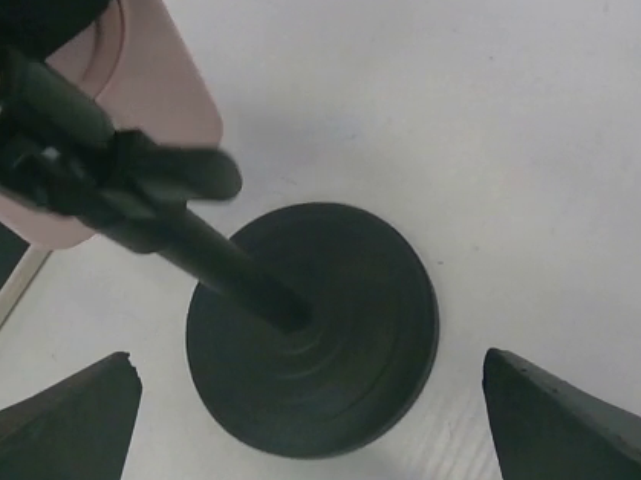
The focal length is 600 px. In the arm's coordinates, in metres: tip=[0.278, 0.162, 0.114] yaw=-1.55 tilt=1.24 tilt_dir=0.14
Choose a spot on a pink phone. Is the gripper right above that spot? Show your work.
Pink phone: at (129, 60)
Spot straight below the gripper: (393, 416)
Offset right in the image ≈ -0.037 m
Offset up in the image ≈ 0.077 m
Image right, in the arm's axes = (cos(yaw), sin(yaw)) = (cos(-1.55), sin(-1.55)) = (0.021, -1.000)
Image up, in the arm's axes = (-sin(yaw), cos(yaw)) = (1.000, 0.021)
Move = offset right × image right + offset up × image up = -0.037 × (0.021, -1.000) + 0.077 × (1.000, 0.021) = (0.076, 0.039) m
New position = tip + move = (0.278, 0.162) + (0.076, 0.039) = (0.354, 0.201) m
Length of the move = √(0.076² + 0.039²) = 0.085 m
Lined up (within 0.02 m)? 0.085 ≥ 0.02, so no
